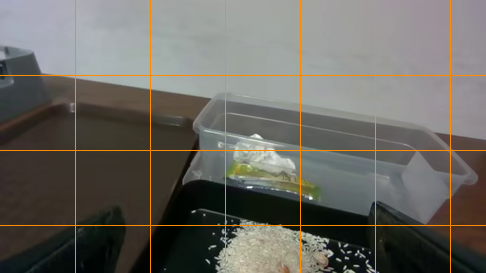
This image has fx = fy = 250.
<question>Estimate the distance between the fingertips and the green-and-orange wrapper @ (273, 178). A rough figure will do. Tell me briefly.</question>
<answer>About 0.25 metres.</answer>
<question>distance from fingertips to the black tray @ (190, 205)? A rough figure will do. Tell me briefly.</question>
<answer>Approximately 0.22 metres.</answer>
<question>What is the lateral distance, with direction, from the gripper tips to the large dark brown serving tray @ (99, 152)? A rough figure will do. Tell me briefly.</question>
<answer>0.23 metres to the left or so.</answer>
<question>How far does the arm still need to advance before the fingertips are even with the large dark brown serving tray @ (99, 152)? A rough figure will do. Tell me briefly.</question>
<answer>Something like 0.27 metres.</answer>
